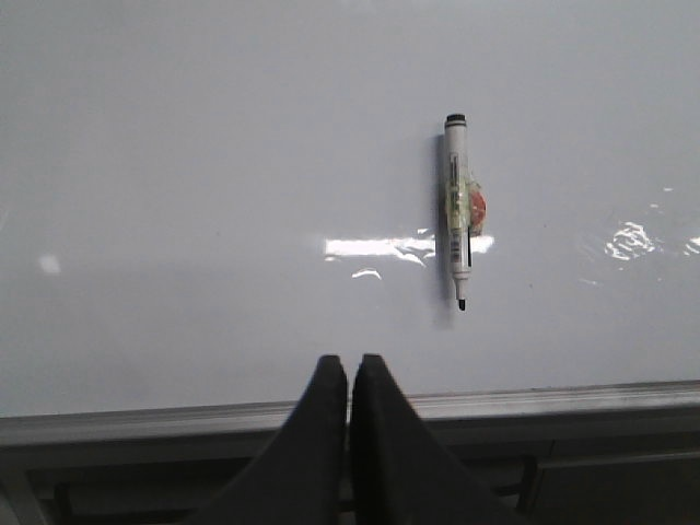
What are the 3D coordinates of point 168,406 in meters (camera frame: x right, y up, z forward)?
(-0.122, -0.111, 0.365)

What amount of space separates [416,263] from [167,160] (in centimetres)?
18.7

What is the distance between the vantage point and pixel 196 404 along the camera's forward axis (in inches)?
14.44

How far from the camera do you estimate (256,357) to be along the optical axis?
0.37m

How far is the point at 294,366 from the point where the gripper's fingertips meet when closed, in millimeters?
266

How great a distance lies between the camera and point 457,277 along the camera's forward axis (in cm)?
36.5

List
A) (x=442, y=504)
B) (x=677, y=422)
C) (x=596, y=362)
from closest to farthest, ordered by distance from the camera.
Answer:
(x=442, y=504)
(x=596, y=362)
(x=677, y=422)

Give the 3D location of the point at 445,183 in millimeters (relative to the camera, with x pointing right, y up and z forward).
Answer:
(69, 42, 391)

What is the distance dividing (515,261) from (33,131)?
34.4cm

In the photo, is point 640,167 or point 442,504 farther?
point 640,167

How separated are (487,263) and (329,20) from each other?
20.8 centimetres

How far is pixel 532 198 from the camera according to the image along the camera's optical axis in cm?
39.7

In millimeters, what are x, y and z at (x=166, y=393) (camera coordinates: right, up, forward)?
(-124, -103, 365)

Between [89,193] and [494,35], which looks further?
[494,35]

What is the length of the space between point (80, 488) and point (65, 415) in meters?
0.11

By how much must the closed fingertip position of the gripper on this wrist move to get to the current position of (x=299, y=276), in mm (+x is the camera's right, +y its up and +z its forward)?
(-36, 8, 261)

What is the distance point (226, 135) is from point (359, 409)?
0.31 m

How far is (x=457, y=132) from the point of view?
36.9cm

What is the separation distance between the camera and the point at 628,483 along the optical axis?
516 millimetres

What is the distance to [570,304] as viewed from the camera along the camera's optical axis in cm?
39.6

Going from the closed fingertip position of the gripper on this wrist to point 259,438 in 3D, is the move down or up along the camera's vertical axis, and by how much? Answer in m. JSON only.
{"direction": "down", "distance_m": 0.105}

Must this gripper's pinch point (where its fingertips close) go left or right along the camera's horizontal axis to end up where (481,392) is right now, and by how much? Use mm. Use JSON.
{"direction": "right", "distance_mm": 94}

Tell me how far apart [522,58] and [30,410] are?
0.42 m

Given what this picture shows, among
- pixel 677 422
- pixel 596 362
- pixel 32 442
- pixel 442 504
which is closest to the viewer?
pixel 442 504

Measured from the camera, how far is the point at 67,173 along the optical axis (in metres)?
0.36

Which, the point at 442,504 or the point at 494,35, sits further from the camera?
the point at 494,35

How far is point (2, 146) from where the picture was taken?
360 mm
